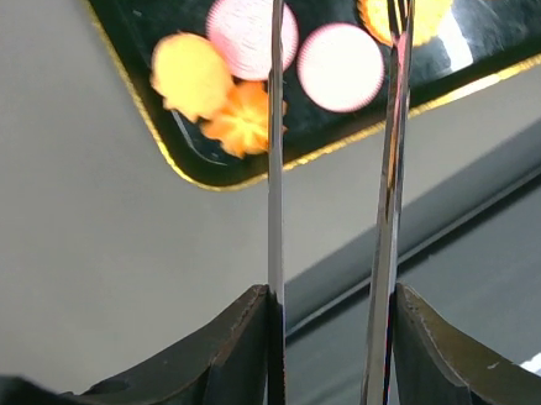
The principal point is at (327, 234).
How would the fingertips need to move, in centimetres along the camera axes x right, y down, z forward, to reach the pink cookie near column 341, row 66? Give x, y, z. (0.7, -10.8, 10.7)
